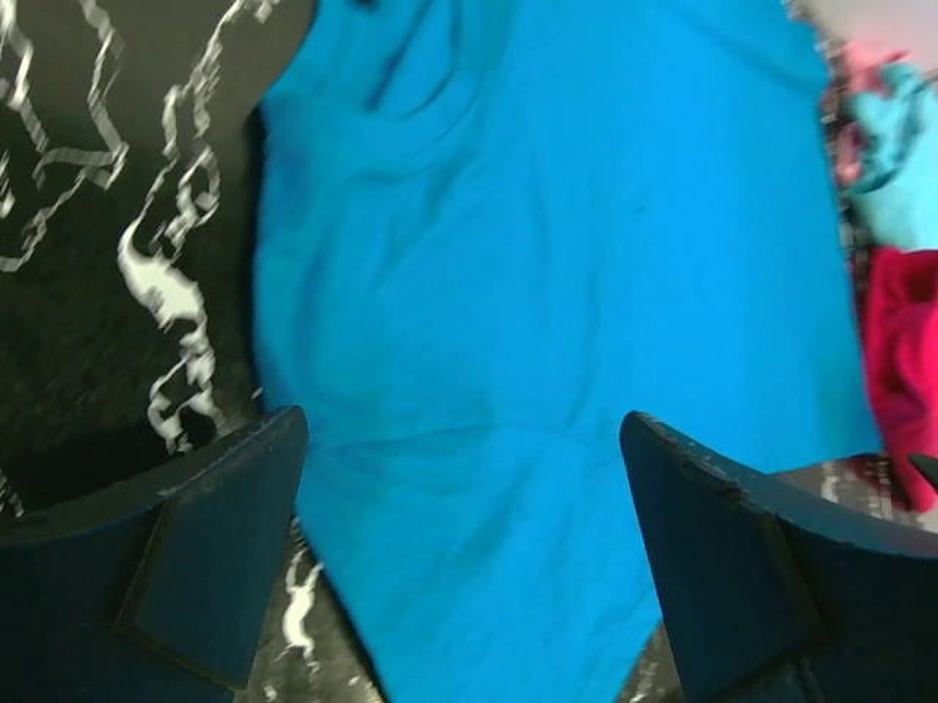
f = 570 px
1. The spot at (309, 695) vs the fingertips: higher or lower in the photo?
The spot at (309, 695) is lower in the photo.
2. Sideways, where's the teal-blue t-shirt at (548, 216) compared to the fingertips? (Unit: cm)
About 4.1 centimeters right, I think.
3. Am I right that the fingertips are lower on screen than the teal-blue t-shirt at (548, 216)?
Yes.
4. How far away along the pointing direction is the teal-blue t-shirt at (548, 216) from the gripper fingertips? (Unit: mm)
Close to 169 millimeters.
